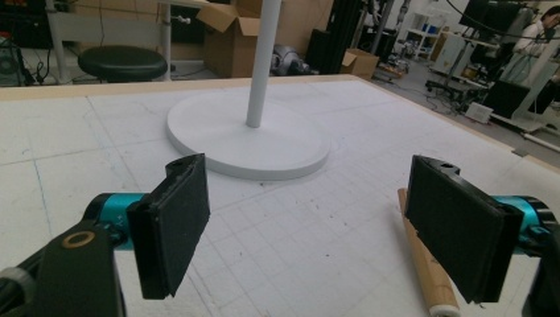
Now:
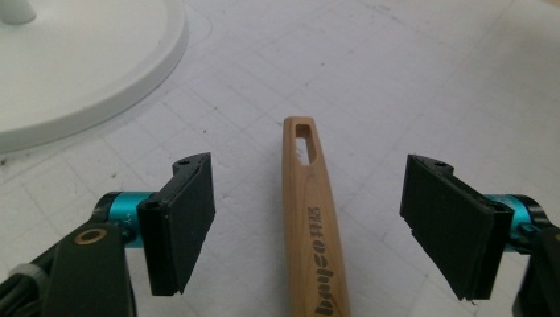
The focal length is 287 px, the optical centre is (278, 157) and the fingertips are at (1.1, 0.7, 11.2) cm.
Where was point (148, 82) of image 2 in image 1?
[318, 164]
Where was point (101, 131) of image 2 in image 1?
[300, 180]
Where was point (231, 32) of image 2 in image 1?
[350, 149]
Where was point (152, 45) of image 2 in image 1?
[318, 147]
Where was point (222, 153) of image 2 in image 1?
[361, 203]
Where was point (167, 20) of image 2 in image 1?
[321, 137]
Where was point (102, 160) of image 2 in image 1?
[304, 193]
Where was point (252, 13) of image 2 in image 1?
[359, 141]
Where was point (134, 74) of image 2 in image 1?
[314, 158]
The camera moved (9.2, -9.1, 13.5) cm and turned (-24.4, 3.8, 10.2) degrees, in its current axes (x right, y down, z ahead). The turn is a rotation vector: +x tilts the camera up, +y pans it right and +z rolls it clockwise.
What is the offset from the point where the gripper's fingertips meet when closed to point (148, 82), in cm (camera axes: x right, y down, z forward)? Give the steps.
Match in image 1: (318, 164)
Lens distortion: small
Without the rotation = (318, 164) rotated by (24.4, -3.8, -10.2) degrees = (290, 30)
Disparity in x = 290 - 148 = 142 px
Pixels from centre = 290 - 278 = 12 px
Depth = (focal length * move right - pixels from centre * move ahead) / disparity = (287 * 9.2 - 12 * 13.5) / 142 = (2640.4 - 162) / 142 = 2478.4 / 142 = 17.5 cm
Right of the camera = (x - centre x) * depth / focal length = (148 - 278) * 17.5 / 287 = -7.9 cm
Down from the camera = (y - centre y) * depth / focal length = (82 - 157) * 17.5 / 287 = -4.6 cm
Offset = (right, down, depth) - fingertips = (-7.9, -4.6, 17.5) - (1.1, 0.7, 11.2) = (-9.0, -5.3, 6.3) cm
Is that point where the fingertips would close? no
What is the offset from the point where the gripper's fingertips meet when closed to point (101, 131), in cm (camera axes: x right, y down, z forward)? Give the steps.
Match in image 1: (300, 180)
Lens distortion: small
Without the rotation = (300, 180) rotated by (24.4, -3.8, -10.2) degrees = (274, 51)
Disparity in x = 274 - 101 = 173 px
Pixels from centre = 274 - 278 = -4 px
Depth = (focal length * move right - pixels from centre * move ahead) / disparity = (287 * 9.2 - (-4) * 13.5) / 173 = (2640.4 - (-54)) / 173 = 2694.4 / 173 = 15.6 cm
Right of the camera = (x - centre x) * depth / focal length = (101 - 278) * 15.6 / 287 = -9.6 cm
Down from the camera = (y - centre y) * depth / focal length = (131 - 157) * 15.6 / 287 = -1.4 cm
Offset = (right, down, depth) - fingertips = (-9.6, -1.4, 15.6) - (1.1, 0.7, 11.2) = (-10.7, -2.1, 4.4) cm
Is that point where the fingertips would close? no
